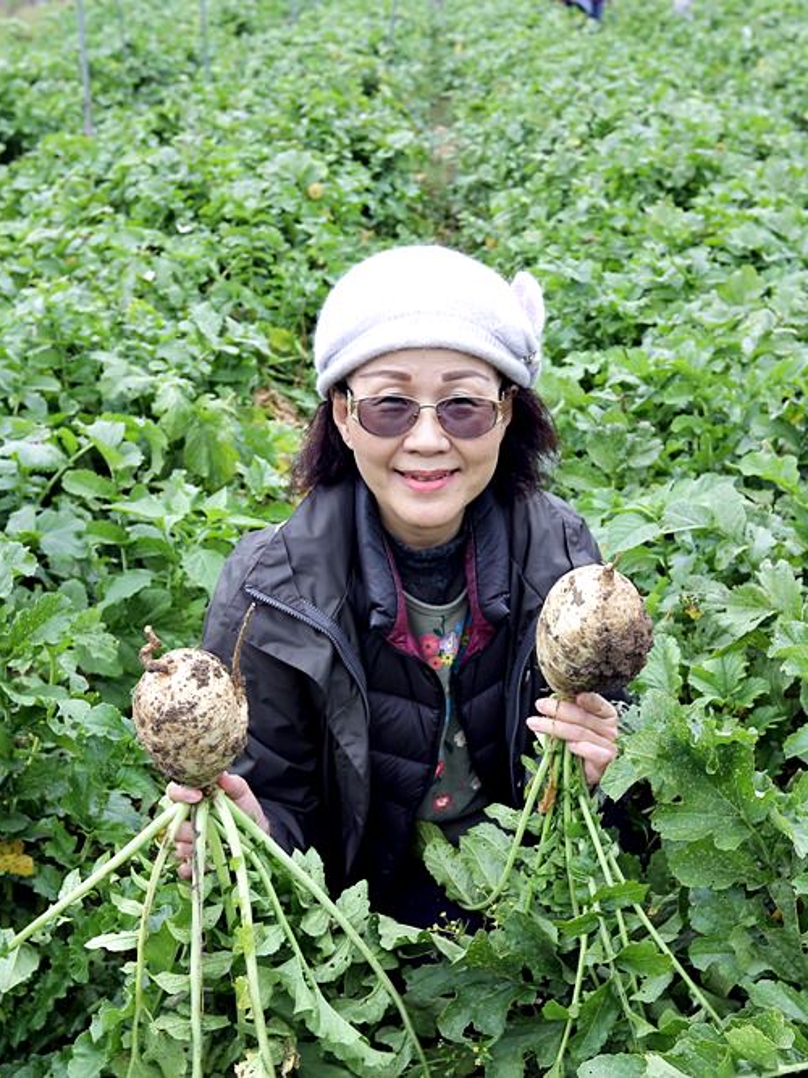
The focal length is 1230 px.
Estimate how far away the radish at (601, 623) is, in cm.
164.5
